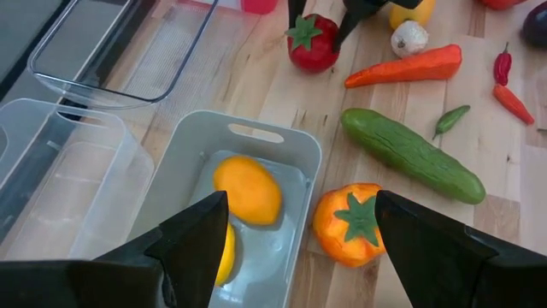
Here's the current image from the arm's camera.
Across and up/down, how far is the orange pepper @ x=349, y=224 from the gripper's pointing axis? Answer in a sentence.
Go 5.4cm right and 8.2cm down.
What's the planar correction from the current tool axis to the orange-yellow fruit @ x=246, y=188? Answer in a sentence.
Shift 3.8cm left and 6.1cm down.
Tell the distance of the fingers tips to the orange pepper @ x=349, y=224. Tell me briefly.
My estimate: 14.7cm.
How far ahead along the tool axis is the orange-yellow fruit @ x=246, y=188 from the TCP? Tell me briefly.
Approx. 13.7cm.
